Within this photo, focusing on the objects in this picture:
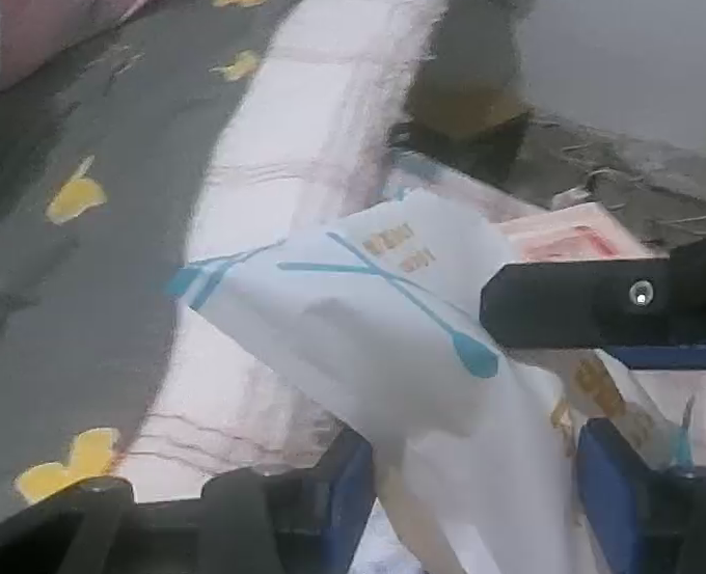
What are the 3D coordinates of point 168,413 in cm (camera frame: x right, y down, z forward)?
(-8.8, 6.0, 35.7)

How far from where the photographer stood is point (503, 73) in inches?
79.93

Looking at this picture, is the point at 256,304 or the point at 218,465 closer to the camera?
the point at 256,304

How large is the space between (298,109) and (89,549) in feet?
1.92

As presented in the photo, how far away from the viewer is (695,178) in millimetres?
1928

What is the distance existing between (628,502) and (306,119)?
0.55 m

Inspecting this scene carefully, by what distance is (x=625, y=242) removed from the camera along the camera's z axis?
22.82 inches

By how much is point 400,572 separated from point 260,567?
0.873ft

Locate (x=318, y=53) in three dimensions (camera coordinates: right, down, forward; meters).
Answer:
(-0.039, -0.235, 0.759)

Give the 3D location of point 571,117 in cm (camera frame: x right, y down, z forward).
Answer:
(60.2, -47.3, 205.6)

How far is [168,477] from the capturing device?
327mm

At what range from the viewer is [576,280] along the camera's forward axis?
5.36 inches

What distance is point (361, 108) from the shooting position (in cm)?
65.6

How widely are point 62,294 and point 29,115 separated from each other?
0.741 feet

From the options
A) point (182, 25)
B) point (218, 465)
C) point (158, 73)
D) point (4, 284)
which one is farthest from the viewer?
point (182, 25)

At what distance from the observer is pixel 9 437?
340mm

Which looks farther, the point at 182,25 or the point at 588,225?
the point at 182,25

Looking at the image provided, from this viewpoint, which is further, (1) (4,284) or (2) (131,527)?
(1) (4,284)

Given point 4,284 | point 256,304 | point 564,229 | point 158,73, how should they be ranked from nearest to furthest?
point 256,304 < point 4,284 < point 564,229 < point 158,73

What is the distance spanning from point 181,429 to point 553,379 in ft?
0.78

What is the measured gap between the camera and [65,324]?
41.2 cm

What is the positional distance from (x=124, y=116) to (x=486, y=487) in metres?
0.54

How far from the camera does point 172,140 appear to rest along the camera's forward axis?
58.1 centimetres
